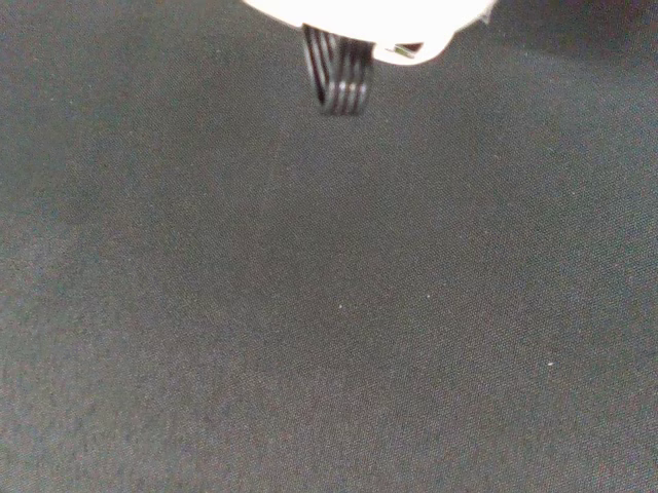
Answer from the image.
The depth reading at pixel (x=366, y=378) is 211 mm.
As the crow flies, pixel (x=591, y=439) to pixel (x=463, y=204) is 84 mm.
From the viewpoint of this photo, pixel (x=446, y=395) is 206 mm away.
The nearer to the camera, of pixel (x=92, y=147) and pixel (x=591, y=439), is pixel (x=591, y=439).
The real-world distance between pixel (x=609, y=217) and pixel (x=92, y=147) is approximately 183 mm.
